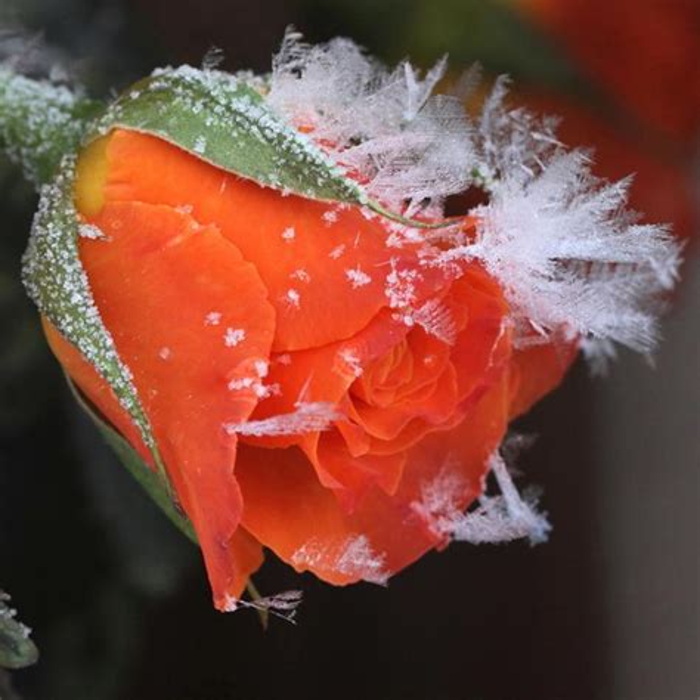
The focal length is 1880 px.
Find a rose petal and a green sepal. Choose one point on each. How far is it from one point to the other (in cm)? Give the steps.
Rose petal: at (183, 352), depth ≈ 11.1 cm
Green sepal: at (234, 135), depth ≈ 11.7 cm
Offset in the image plane ≈ 1.4 cm
Depth offset = 11.7 - 11.1 = 0.6 cm
Straight-line distance = √(offset in the image plane² + depth offset²) = √(1.4² + 0.6²) = 1.5 cm
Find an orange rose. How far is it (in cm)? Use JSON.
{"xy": [328, 302], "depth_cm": 11.1}
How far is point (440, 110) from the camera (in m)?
0.120
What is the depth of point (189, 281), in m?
0.112
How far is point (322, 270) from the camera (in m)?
0.112
